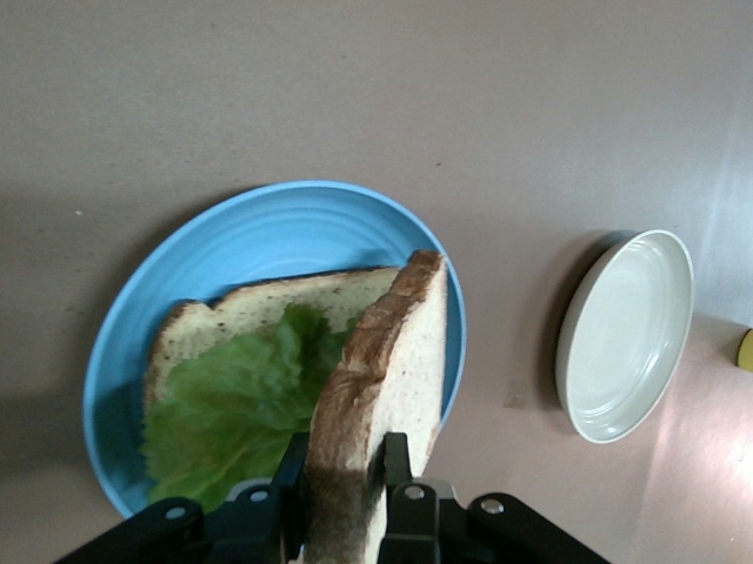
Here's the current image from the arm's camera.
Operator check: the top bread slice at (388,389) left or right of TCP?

Right.

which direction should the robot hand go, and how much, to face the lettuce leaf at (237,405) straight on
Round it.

Needs 5 centimetres left and 1 centimetre up to point at the lettuce leaf at (237,405).

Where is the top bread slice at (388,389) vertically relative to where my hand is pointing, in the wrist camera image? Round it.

Looks like 3 centimetres up.

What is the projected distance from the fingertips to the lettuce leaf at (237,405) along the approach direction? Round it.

3 centimetres in the pointing direction.

